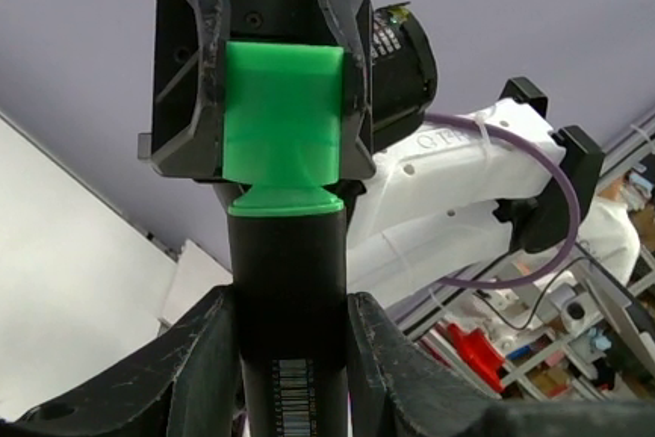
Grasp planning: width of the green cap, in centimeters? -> 2.5
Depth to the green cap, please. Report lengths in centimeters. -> 12.7
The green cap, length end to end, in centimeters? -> 3.6
